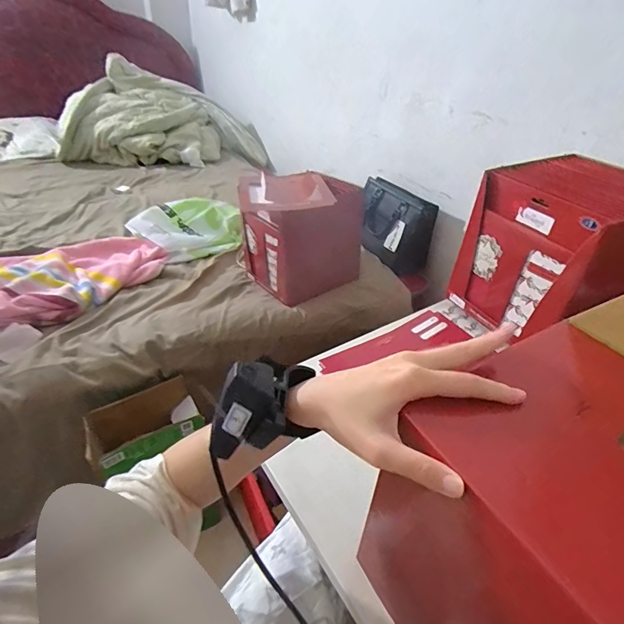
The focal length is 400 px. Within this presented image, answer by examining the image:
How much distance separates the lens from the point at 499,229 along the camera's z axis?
0.625 metres

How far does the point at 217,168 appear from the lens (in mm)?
1730

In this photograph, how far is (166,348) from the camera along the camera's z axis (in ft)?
2.619

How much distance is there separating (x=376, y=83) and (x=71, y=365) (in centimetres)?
109.4

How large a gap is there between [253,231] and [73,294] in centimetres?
42.5

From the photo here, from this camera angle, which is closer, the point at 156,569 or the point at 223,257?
the point at 156,569

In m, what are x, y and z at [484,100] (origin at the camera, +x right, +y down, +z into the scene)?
(0.402, -0.495, 0.929)

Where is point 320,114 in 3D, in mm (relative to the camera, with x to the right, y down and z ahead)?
(31, -761, 1534)

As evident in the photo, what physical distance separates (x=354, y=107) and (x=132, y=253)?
844 millimetres

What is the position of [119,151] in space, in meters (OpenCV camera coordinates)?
(-0.803, -0.673, 1.664)

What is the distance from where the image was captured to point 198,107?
1.772 m

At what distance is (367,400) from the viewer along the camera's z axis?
0.878ft

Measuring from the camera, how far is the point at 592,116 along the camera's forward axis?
757 millimetres

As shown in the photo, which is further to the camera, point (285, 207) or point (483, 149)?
point (483, 149)

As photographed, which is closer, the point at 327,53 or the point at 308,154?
the point at 327,53

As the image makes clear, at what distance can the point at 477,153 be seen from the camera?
97.7 centimetres

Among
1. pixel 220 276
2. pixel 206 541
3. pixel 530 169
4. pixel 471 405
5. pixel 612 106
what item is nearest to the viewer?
pixel 471 405

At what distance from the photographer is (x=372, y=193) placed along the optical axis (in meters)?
1.186

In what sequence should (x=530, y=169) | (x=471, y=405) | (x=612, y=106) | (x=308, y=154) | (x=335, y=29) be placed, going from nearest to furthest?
(x=471, y=405) < (x=530, y=169) < (x=612, y=106) < (x=335, y=29) < (x=308, y=154)

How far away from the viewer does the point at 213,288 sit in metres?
0.983

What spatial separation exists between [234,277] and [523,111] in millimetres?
770

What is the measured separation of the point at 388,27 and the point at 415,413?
1.192 m

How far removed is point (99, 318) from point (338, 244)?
0.565 m
